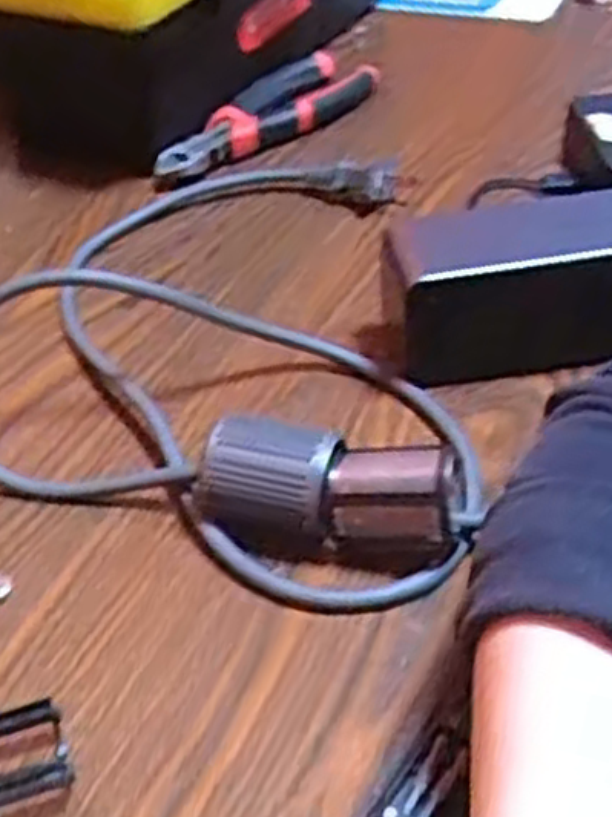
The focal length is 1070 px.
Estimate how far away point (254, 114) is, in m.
0.601
